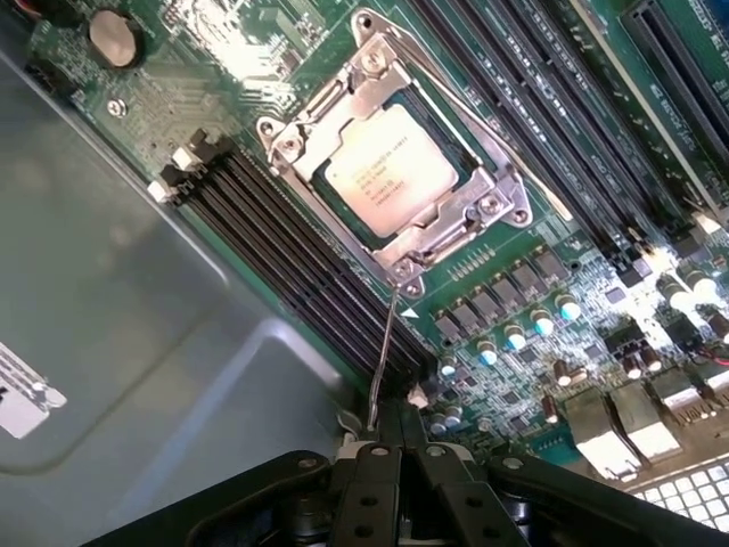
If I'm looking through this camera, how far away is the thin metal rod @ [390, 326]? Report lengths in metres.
Depth: 0.212 m.
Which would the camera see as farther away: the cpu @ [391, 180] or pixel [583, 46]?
It's the cpu @ [391, 180].
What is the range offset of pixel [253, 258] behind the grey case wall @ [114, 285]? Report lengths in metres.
0.042 m behind.
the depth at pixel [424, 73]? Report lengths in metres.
Its depth is about 0.154 m.
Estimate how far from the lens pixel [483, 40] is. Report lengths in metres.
0.155 m from the camera.
